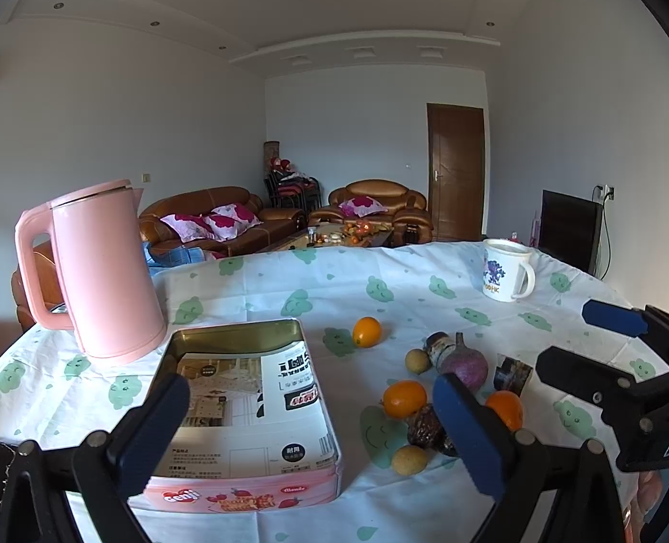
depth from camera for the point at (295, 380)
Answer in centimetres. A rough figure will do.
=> approx. 28 cm
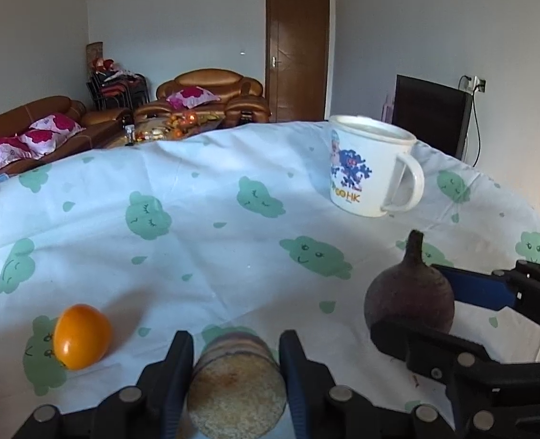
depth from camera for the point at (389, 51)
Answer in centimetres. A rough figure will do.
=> approx. 226 cm
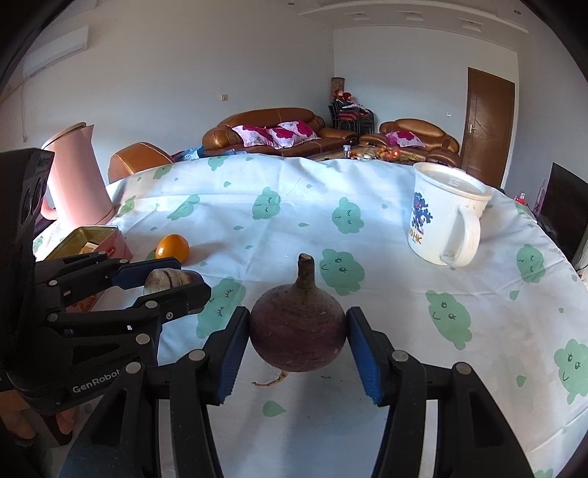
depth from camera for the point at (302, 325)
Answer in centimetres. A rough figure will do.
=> approx. 10 cm
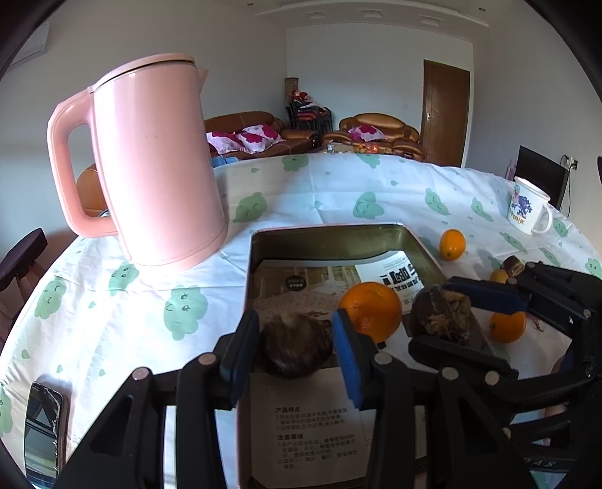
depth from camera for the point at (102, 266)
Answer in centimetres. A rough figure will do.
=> approx. 23 cm
